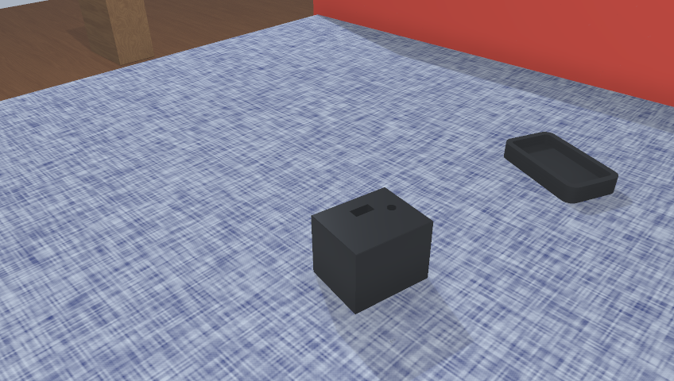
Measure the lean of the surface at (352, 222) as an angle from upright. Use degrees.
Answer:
90
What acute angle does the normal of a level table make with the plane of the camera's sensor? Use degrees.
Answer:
32
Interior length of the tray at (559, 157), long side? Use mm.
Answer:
97
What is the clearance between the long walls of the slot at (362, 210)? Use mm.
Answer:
9
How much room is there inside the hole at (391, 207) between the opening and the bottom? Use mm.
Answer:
4
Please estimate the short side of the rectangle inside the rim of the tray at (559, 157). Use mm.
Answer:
49
